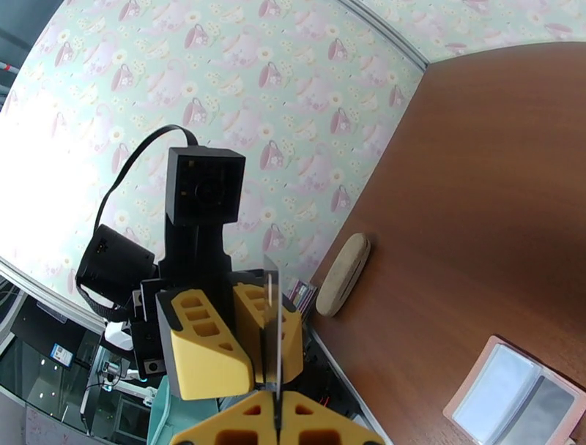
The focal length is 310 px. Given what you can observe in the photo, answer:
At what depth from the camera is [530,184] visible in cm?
29.0

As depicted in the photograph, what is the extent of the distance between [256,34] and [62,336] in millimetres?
865

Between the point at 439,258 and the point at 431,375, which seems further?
the point at 439,258

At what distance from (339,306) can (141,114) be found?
55.3 centimetres

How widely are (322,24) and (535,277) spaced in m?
0.690

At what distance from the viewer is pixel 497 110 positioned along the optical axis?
37.7 centimetres

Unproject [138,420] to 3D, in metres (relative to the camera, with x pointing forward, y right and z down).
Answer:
(2.183, -1.351, 1.603)

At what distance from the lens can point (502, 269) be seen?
29.3 cm

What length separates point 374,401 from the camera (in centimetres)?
37.1

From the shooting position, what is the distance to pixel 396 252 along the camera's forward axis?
484 millimetres

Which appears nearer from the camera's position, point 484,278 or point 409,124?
point 484,278

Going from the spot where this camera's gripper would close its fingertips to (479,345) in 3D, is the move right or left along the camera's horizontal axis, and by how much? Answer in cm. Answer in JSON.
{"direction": "right", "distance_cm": 21.3}

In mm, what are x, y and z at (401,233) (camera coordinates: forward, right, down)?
(491, 191, -16)

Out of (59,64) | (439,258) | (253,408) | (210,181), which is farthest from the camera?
(59,64)

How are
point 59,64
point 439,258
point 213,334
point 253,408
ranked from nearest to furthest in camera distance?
point 253,408 < point 213,334 < point 439,258 < point 59,64

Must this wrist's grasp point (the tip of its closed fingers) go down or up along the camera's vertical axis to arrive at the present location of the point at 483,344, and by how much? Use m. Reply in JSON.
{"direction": "down", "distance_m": 0.064}

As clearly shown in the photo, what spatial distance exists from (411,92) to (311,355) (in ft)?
2.280

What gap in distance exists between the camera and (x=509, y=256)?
0.291m

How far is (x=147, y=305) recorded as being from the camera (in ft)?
0.545

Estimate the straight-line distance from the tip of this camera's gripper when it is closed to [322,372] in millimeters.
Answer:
414

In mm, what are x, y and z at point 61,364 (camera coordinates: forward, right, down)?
(551, -559, 300)

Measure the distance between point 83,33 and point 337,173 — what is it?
72.6 cm

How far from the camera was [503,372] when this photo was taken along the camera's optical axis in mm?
230

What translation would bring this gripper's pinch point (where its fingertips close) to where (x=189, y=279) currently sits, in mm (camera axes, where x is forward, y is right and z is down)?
(94, -63, -26)

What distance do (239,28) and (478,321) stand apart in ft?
2.322

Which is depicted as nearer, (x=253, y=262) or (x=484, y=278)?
(x=484, y=278)

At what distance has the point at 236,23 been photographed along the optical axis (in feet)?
1.796
